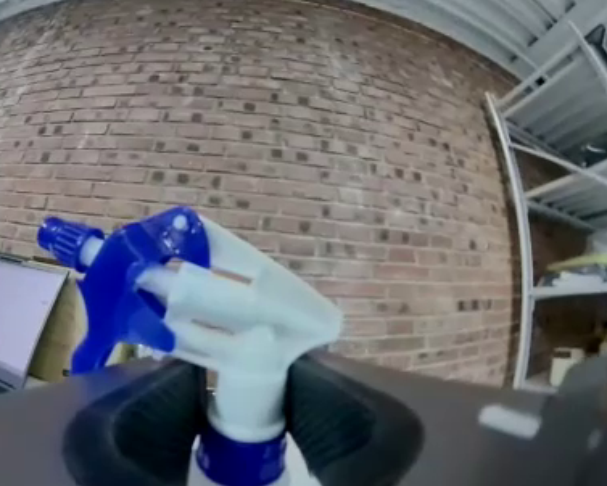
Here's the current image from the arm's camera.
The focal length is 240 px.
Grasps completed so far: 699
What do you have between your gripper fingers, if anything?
The neck of a spray bottle with a white and blue trigger head is between my fingers.

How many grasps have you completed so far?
I have completed 699 grasps so far.

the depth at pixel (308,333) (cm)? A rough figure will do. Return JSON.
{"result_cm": 9}

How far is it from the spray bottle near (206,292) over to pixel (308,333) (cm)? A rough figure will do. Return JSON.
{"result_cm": 4}

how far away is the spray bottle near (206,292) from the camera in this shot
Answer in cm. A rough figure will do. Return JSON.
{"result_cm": 7}

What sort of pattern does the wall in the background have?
It has rows of reddish-brown bricks with lighter mortar lines and scattered darker bricks.

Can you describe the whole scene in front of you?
A blue and white spray bottle is up close between two dark gripper fingers, above a dark surface. Behind it is a large brick wall, with a white metal shelving unit holding some items on the right. At the left edge there is a pale, screen-like panel.

